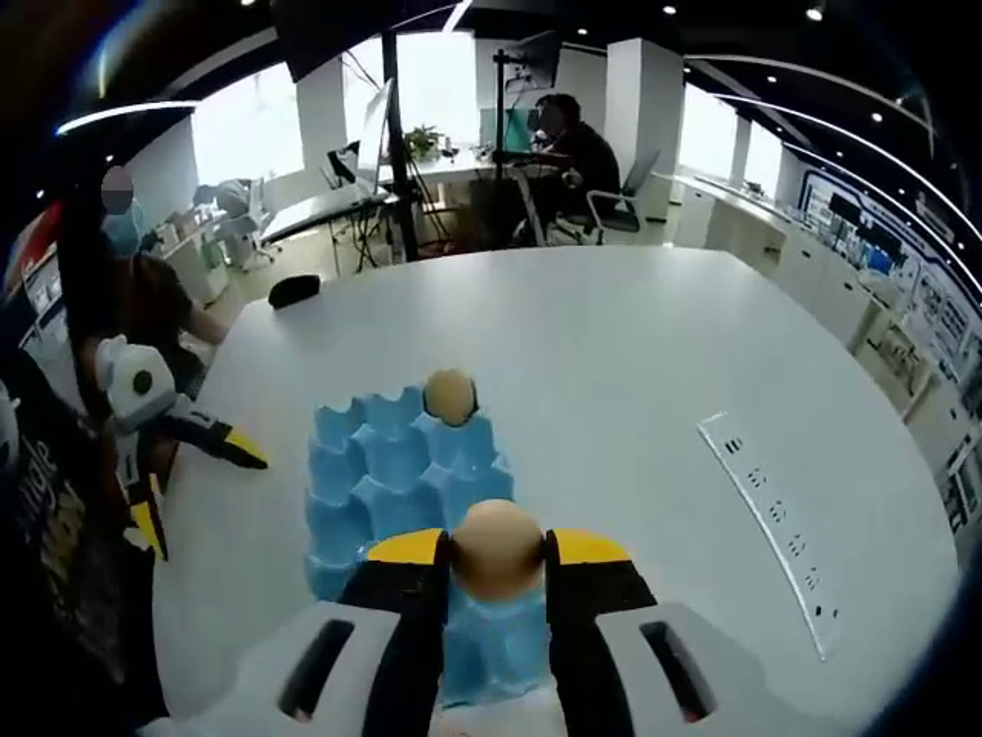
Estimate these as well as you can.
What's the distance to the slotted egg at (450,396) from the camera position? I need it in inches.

9.7 in

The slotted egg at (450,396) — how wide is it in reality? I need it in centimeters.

4.1 cm

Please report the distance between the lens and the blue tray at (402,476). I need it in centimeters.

20.9 cm

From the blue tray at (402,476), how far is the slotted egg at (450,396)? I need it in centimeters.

7.1 cm

